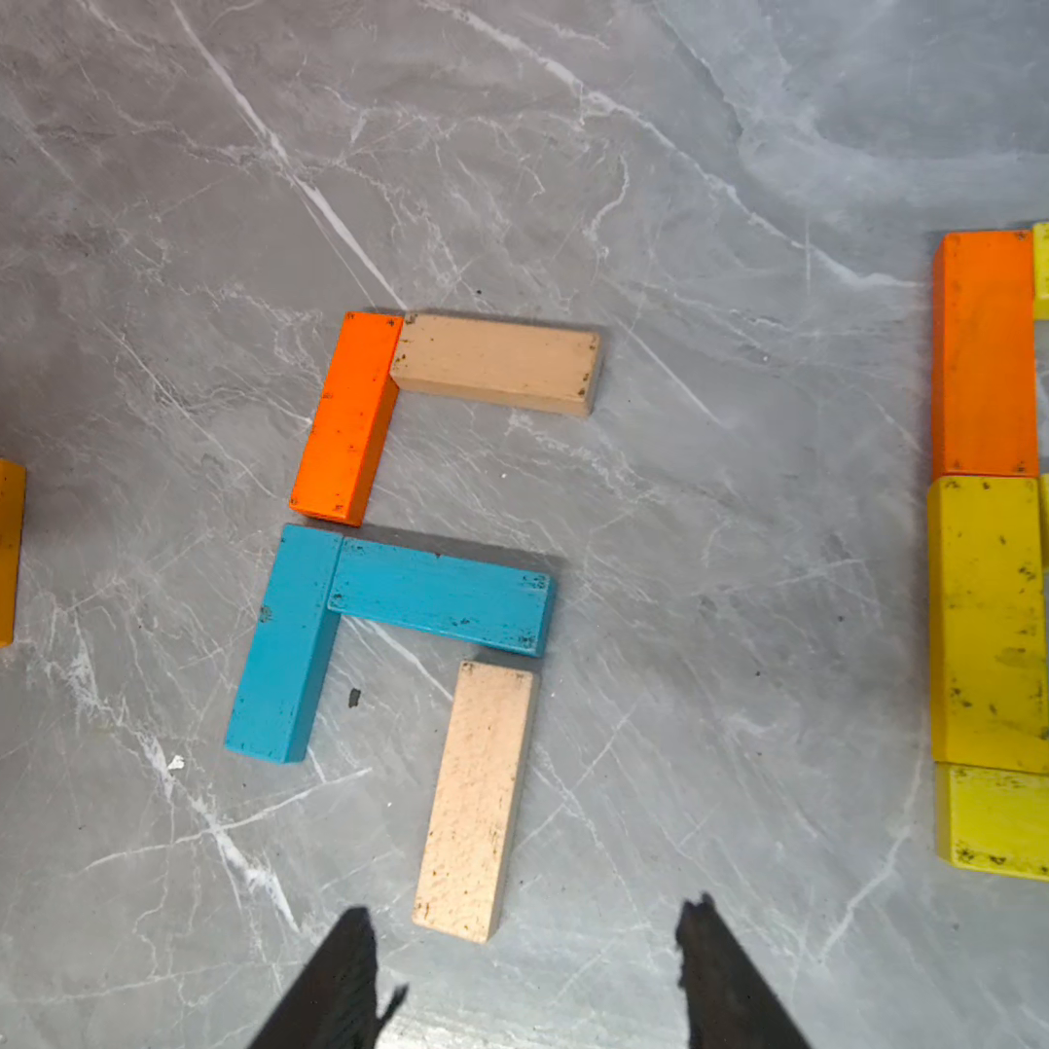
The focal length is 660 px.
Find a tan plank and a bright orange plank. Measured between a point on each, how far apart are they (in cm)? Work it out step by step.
Tan plank: pixel (475, 800), depth: about 23.9 cm
Bright orange plank: pixel (981, 261), depth: about 24.0 cm
Difference in the image plane: about 26.1 cm
Depth difference = 24.0 - 23.9 = 0.1 cm
Distance = sqrt(difference in the image plane^2 + depth difference^2) = sqrt(26.1^2 + 0.1^2) = 26.1 cm
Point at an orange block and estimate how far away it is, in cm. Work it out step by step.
Location: (332, 488)
Edge pixels: (323, 519), (380, 315)
Apparent size = sqrt((380 - 323)^2 + (519 - 315)^2) = 212 px
Actual size: about 8.9 cm
Depth = focal length * actual size / apparent size = 660 * 8.9 / 212 = 27.7 cm
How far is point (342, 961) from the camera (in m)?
0.08
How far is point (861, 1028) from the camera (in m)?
0.21
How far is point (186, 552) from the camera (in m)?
0.31
